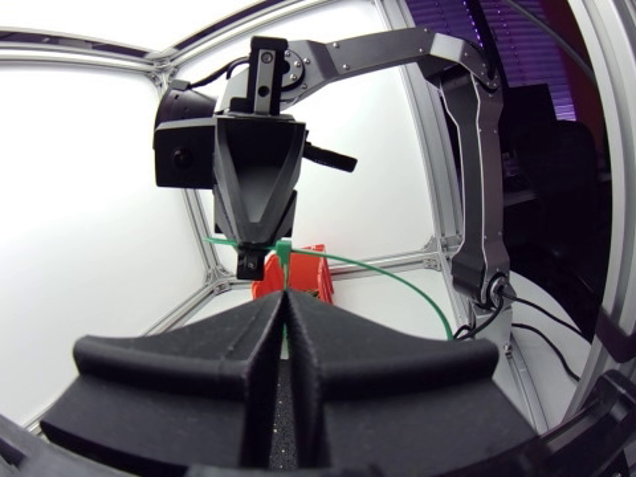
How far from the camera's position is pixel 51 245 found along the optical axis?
44.2 cm

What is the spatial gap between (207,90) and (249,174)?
81.4cm

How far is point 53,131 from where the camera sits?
17.55 inches

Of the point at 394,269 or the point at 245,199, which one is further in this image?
the point at 394,269

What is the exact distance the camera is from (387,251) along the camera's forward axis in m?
0.82

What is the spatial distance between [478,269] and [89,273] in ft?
2.45

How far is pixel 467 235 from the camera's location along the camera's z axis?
37.2 cm

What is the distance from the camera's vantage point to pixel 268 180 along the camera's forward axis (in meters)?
0.14

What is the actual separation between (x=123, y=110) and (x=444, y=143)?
0.86 metres

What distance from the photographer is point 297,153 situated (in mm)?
151

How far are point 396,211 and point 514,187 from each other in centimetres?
98.6

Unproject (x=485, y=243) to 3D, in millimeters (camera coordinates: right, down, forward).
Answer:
(218, 9, 347)

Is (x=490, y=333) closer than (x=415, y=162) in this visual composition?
Yes

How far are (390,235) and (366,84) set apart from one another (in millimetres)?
405

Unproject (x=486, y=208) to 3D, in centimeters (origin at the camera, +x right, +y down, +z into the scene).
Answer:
(21.6, -3.4, 33.9)

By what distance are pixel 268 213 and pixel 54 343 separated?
63.4 cm

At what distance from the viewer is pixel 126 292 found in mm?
634

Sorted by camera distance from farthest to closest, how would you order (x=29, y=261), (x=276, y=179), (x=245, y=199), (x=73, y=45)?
1. (x=73, y=45)
2. (x=29, y=261)
3. (x=276, y=179)
4. (x=245, y=199)

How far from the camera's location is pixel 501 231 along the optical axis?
0.35m

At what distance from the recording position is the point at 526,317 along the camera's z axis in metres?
0.43

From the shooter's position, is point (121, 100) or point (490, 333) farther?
point (121, 100)

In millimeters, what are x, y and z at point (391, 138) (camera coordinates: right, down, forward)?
(193, -252, 725)

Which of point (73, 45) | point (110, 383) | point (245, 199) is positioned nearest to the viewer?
point (110, 383)
